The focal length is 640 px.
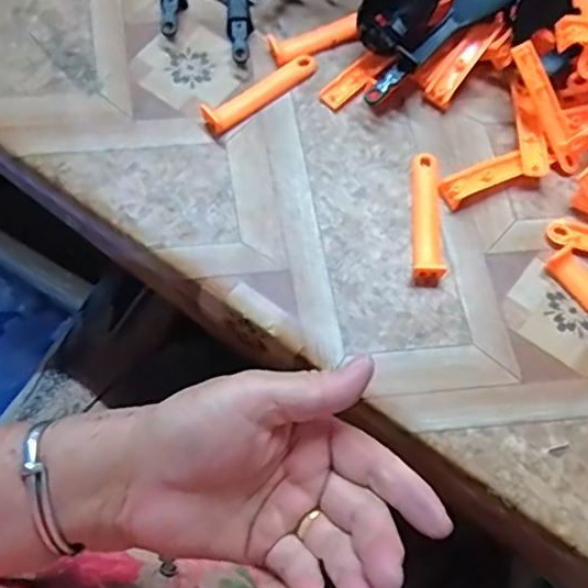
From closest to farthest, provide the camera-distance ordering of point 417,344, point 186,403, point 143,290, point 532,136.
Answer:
1. point 186,403
2. point 417,344
3. point 532,136
4. point 143,290

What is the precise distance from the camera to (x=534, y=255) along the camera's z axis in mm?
343

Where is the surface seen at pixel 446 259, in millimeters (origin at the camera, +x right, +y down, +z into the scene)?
(83, -18, 342)

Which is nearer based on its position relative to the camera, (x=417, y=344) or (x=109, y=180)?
(x=417, y=344)

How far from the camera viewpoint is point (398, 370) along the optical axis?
0.322m

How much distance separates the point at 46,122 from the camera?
38.1 centimetres

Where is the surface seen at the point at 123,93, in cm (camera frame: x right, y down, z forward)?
(-10.0, -11.8, 38.4)

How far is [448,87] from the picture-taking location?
1.211 ft

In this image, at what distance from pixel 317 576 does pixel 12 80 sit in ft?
1.064

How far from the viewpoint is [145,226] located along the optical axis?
356 mm

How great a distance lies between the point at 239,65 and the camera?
1.270 ft

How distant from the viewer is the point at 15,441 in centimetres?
28.1

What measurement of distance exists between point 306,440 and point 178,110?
0.213 m

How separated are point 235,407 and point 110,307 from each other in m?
0.261

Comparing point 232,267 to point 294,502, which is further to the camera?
point 232,267

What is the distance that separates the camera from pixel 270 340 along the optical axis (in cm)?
33.4

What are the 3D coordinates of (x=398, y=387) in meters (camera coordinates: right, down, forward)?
(0.053, 0.047, 0.319)

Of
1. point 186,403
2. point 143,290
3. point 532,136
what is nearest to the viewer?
point 186,403

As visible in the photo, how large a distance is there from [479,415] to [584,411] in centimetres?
5.3

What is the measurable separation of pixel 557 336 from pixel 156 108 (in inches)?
10.29

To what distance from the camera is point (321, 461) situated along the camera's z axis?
290 millimetres

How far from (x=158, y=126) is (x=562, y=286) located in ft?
0.802

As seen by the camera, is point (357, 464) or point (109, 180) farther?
point (109, 180)
